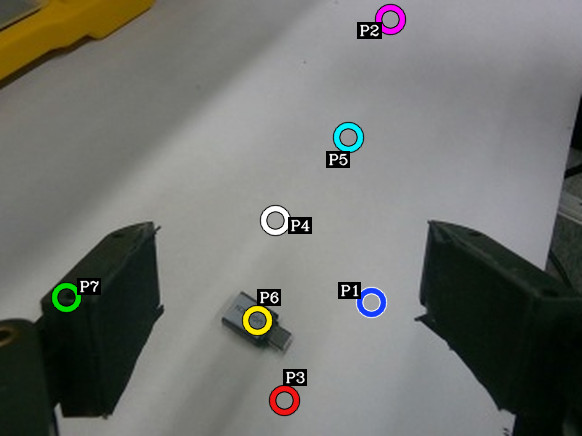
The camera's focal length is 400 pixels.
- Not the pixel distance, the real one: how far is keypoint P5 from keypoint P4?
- Around 2.9 inches
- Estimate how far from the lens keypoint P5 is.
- Around 8.9 inches
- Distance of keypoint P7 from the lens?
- Around 2.5 inches
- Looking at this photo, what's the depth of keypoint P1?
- Around 6.8 inches
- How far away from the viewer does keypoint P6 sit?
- Around 5.9 inches
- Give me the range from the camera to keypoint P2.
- Around 12.1 inches
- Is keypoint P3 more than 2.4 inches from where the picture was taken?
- Yes
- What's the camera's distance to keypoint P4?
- Around 7.3 inches
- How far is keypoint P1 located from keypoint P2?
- Around 9.3 inches
